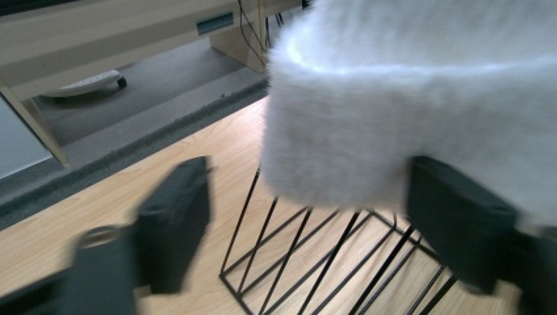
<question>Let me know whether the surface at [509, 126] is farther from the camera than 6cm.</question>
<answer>Yep.</answer>
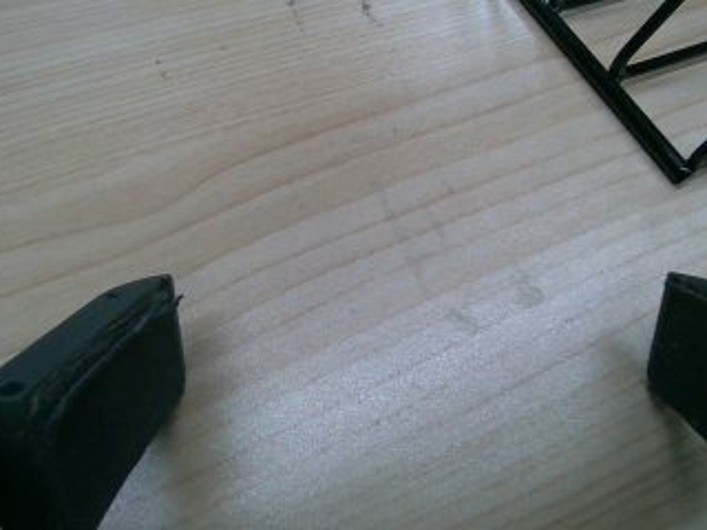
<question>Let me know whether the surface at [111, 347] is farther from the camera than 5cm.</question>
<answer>Yep.</answer>
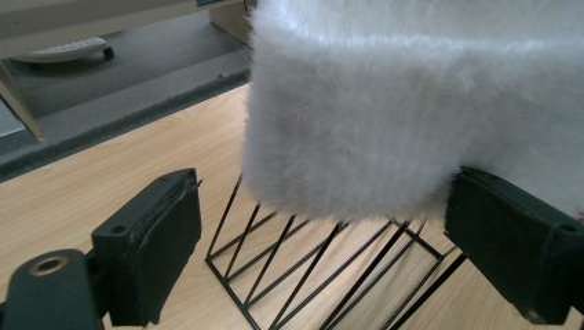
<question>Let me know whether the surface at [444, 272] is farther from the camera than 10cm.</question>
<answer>Yep.</answer>
